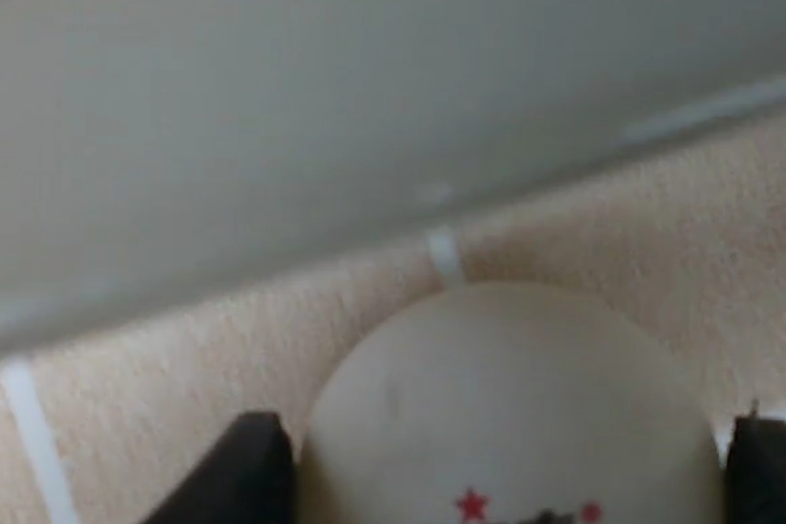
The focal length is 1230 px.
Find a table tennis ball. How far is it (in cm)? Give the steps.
Pixel: (511, 468)
Endpoints: (300, 483), (721, 483)
Span in pixels = 721 - 300 = 421 px
Real span ≈ 3.6 cm
Distance = focal length × real span / span in pixels = 1230 × 3.6 / 421 = 10.5 cm
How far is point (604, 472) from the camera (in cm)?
9.8
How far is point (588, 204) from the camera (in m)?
0.141
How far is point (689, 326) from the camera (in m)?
0.140
